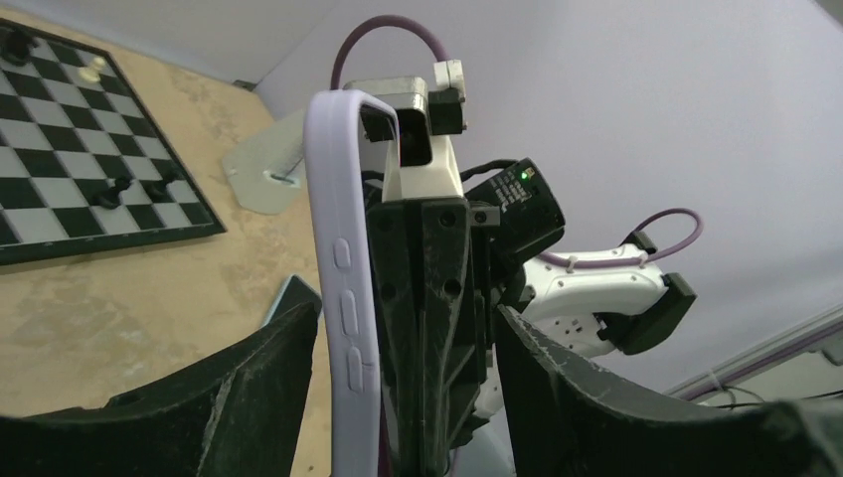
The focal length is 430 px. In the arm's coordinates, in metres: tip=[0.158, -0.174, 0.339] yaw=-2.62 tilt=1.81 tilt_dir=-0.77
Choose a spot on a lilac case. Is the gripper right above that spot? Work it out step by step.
Lilac case: pixel (332, 119)
Going straight down, the gripper lands: below the picture
Offset right in the picture ≈ -0.062 m
Offset up in the picture ≈ -0.023 m (measured in the arm's xy plane; from this camera angle, the point appears above the landing spot)
Picture right, in the arm's axes = (cos(yaw), sin(yaw)) = (cos(-2.62), sin(-2.62)) = (-0.867, -0.498)
Picture up, in the arm's axes = (-sin(yaw), cos(yaw)) = (0.498, -0.867)
Move = offset right × picture right + offset up × picture up = -0.062 × (-0.867, -0.498) + (-0.023) × (0.498, -0.867) = (0.042, 0.051) m
Goal = tip + move = (0.158, -0.174) + (0.042, 0.051) = (0.200, -0.123) m
Length of the move = √(0.042² + 0.051²) = 0.066 m
Lined up (within 0.02 m)? 0.066 ≥ 0.02, so no
